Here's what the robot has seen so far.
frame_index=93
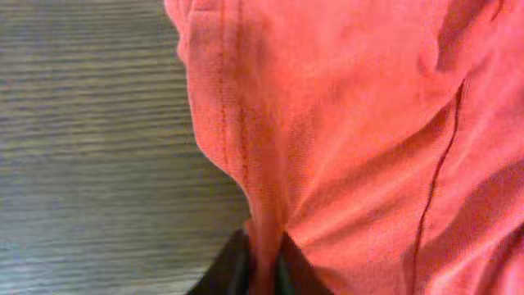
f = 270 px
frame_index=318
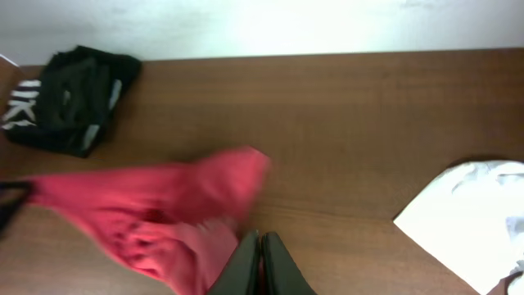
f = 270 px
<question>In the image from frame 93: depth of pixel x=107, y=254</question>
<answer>0.094 meters.</answer>
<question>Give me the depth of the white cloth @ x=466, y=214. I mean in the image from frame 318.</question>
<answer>0.493 meters.</answer>
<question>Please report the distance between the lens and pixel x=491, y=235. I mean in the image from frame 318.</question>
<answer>0.473 meters.</answer>
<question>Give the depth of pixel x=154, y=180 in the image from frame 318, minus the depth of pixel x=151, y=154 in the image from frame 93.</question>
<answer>0.442 meters.</answer>
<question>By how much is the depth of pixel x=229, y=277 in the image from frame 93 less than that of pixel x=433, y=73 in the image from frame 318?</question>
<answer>0.559 meters.</answer>
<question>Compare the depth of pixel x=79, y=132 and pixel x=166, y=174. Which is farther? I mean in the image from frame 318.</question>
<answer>Pixel x=79, y=132.</answer>
